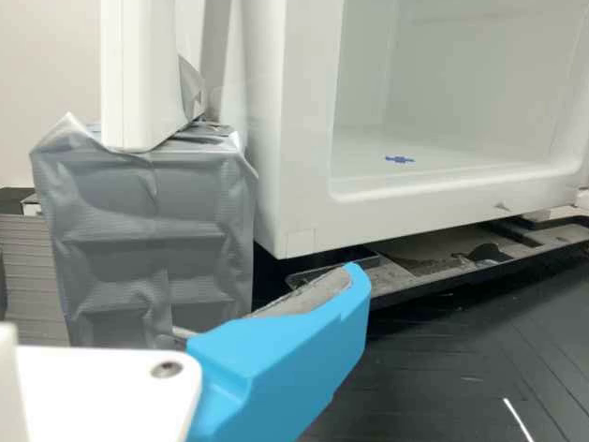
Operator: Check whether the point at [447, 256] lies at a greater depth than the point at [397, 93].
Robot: No
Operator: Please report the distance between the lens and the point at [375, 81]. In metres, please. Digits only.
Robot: 0.539
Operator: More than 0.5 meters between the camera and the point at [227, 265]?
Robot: No
